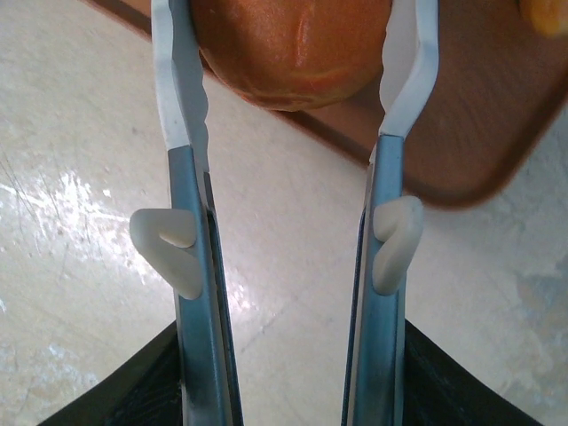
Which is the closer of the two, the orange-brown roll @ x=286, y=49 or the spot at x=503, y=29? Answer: The orange-brown roll @ x=286, y=49.
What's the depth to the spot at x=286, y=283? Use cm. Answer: 20.7cm.
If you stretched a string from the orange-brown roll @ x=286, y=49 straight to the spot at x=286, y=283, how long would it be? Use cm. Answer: 13.5cm.
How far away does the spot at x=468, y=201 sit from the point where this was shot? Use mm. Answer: 188mm.
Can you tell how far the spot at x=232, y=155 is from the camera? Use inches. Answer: 7.5in.
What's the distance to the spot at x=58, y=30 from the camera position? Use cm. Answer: 17.3cm.
